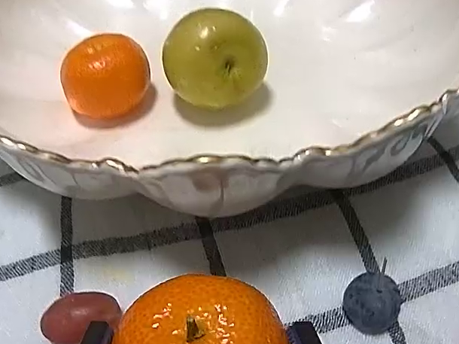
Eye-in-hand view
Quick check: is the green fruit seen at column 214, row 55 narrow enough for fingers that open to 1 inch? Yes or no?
no
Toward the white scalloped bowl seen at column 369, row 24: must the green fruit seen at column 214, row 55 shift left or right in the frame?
right
